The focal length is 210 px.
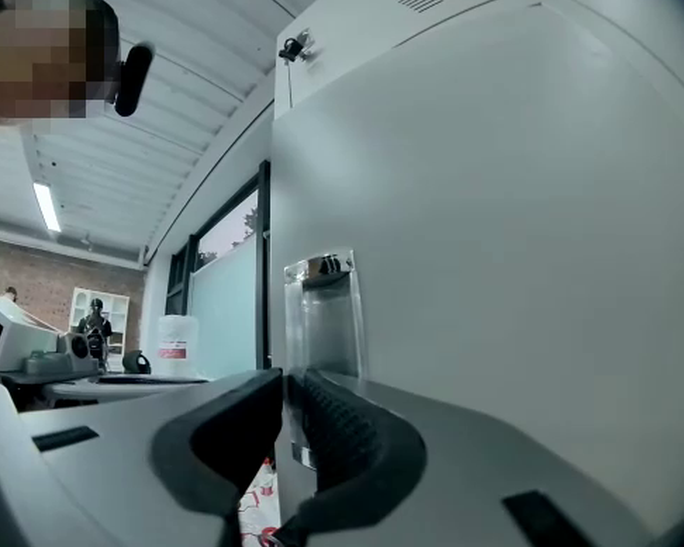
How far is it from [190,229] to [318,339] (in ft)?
9.622

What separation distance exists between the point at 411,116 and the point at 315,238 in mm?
99

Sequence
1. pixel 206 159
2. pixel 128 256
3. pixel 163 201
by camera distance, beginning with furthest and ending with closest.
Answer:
pixel 128 256
pixel 163 201
pixel 206 159

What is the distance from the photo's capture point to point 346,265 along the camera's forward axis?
0.113 meters

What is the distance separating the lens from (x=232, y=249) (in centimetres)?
172.5

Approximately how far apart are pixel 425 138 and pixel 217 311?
2.050 metres

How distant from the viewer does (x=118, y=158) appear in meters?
1.204

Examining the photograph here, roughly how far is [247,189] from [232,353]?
145.9 cm

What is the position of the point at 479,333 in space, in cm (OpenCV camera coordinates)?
(6.2, 2.7, 8.9)

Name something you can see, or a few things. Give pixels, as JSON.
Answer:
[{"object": "clear plastic pocket", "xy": [323, 318]}]

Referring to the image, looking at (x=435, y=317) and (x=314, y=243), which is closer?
(x=435, y=317)

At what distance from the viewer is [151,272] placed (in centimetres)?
263.0

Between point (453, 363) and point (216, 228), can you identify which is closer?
point (453, 363)

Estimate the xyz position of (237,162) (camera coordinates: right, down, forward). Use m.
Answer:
(-0.834, -0.927, 1.480)

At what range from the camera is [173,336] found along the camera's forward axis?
3.136 ft

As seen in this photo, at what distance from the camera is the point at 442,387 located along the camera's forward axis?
0.299 ft

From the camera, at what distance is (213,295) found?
181.9 cm

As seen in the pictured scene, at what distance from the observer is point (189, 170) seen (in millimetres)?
1708
